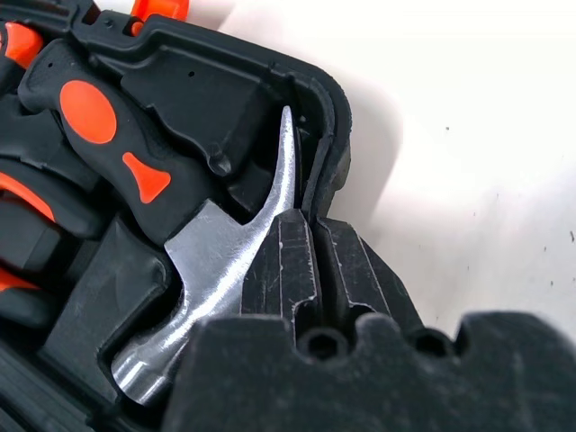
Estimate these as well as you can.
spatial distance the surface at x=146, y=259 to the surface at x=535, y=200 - 12 centimetres.
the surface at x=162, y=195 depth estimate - 12 centimetres.
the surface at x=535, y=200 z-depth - 11 centimetres.
